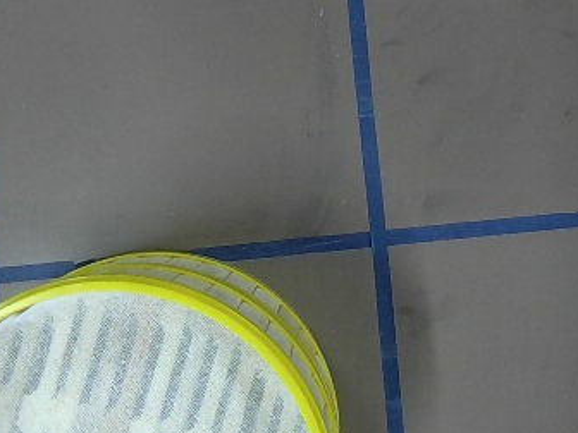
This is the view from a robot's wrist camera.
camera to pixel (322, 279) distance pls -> 49.9 centimetres.
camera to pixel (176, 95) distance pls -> 49.8 centimetres.
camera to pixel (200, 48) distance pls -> 49.5 centimetres.
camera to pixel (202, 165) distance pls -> 50.0 centimetres.
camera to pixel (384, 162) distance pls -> 49.2 centimetres.
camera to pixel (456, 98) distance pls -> 48.7 centimetres.
